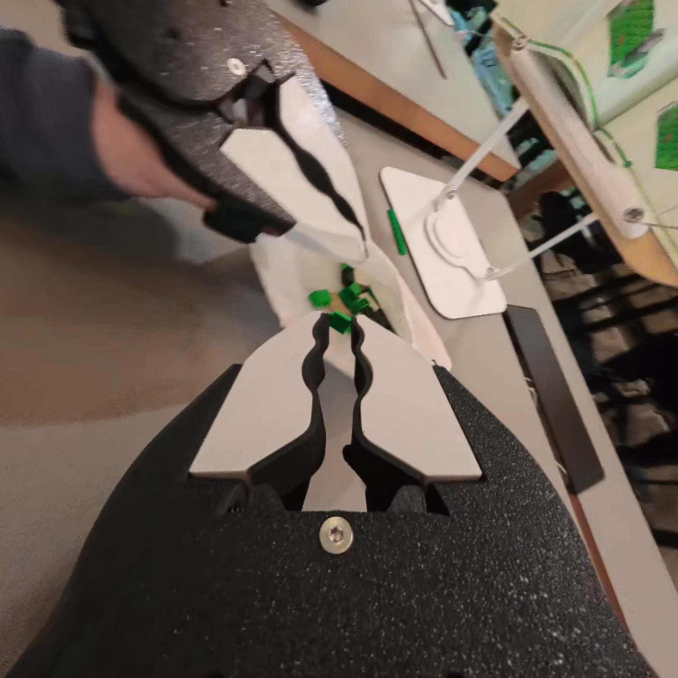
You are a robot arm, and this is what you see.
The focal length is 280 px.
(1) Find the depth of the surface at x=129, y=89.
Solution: Around 0.096 m.
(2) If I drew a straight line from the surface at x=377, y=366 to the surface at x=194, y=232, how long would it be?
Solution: Around 0.195 m.
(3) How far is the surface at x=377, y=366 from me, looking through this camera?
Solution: Around 0.094 m.
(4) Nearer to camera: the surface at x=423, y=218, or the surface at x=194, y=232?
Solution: The surface at x=194, y=232.
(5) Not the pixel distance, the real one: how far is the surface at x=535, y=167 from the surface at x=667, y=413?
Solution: Around 2.805 m.
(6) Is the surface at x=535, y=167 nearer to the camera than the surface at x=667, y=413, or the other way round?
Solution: The surface at x=667, y=413.
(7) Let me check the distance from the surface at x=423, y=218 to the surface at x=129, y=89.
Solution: Around 0.352 m.
